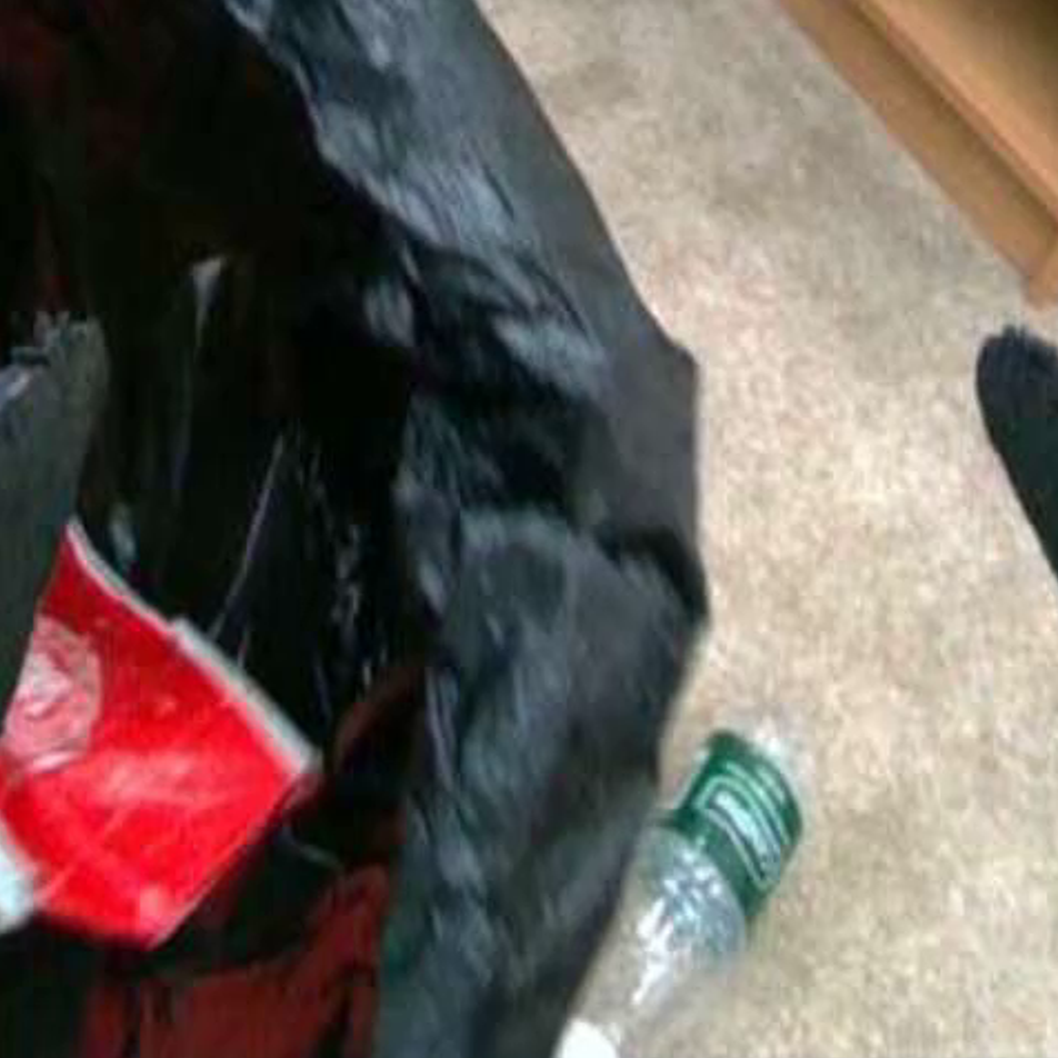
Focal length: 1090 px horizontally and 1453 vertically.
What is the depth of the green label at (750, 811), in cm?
51.0
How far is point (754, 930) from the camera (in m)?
0.55
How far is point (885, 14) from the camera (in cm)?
92.5
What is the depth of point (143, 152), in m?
0.24
